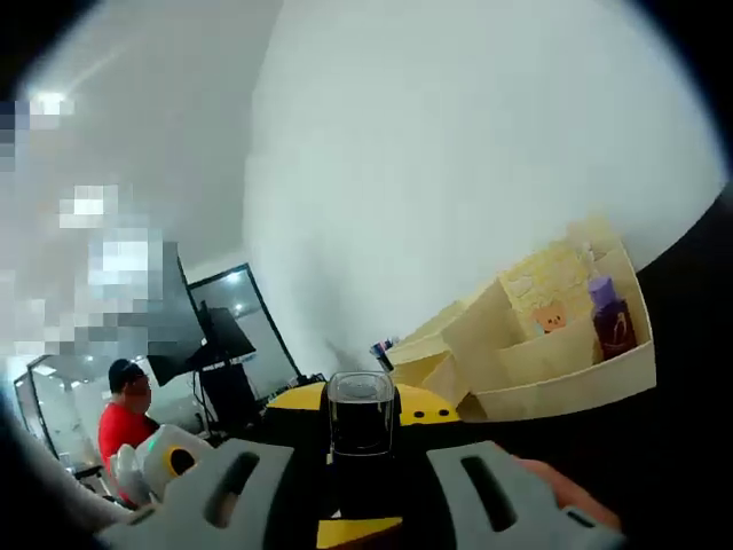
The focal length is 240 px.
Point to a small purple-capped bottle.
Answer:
(614, 322)

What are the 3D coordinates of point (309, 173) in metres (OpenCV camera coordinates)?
(-0.223, -0.401, 0.888)

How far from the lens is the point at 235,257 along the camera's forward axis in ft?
8.053

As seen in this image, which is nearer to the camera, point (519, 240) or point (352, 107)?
point (519, 240)

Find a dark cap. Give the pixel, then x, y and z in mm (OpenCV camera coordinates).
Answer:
(361, 410), at (-2, 53, 84)

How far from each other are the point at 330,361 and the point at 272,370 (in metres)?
1.253

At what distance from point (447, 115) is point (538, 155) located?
0.680 feet

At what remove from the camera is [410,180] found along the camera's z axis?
0.542 meters

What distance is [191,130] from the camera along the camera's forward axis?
3.257 ft

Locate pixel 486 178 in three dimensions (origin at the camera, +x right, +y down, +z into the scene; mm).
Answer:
(231, -185, 398)

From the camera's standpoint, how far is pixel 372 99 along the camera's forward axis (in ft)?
1.720

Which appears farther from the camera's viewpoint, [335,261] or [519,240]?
[335,261]

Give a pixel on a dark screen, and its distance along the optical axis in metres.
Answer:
(206,338), 0.537 metres

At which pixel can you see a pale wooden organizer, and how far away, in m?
(538, 356), 0.224 m

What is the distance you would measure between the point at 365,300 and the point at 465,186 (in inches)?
21.94

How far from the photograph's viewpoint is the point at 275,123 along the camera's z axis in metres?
0.987

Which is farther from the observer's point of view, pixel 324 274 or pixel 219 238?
pixel 219 238

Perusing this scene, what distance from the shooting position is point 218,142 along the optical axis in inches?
47.89

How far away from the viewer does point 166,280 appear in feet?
1.905

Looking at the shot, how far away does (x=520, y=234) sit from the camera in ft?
1.252

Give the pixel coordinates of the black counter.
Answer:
(688, 345)

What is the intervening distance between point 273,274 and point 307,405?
184.5cm
